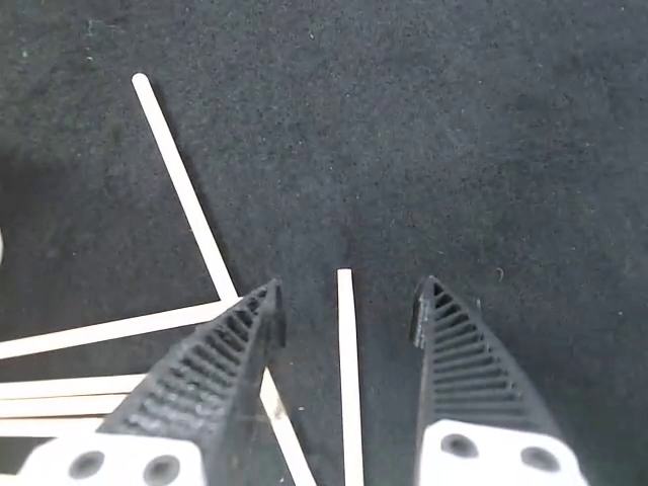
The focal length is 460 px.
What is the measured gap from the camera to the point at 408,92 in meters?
0.170

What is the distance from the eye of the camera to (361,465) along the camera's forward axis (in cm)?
14.9

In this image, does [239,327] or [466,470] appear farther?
[239,327]

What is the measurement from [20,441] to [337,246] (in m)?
0.135

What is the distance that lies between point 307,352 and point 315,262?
0.031m

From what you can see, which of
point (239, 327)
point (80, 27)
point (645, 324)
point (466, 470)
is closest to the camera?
point (466, 470)

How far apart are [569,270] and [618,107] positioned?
6.0 cm

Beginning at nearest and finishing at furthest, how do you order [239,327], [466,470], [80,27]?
[466,470], [239,327], [80,27]

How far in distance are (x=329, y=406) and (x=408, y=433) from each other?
27 millimetres

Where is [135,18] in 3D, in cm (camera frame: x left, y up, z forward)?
(7.5, 9.0, 19.0)

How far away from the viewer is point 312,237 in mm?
166

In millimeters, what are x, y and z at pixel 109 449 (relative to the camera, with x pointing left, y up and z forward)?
(34, -35, 76)

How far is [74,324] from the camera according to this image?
0.172 meters

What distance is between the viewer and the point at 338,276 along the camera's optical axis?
0.527 ft

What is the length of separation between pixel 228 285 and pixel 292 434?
5.5 centimetres

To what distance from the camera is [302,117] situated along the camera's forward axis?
17.4cm

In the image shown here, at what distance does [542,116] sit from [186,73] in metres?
0.135

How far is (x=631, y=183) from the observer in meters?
0.156

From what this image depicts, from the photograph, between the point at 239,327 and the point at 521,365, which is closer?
the point at 239,327

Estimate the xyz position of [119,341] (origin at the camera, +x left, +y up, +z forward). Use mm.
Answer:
(72, -38, 168)

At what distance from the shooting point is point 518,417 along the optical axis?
8.4 cm

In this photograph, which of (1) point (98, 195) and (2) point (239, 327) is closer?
(2) point (239, 327)

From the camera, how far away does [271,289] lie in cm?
12.7
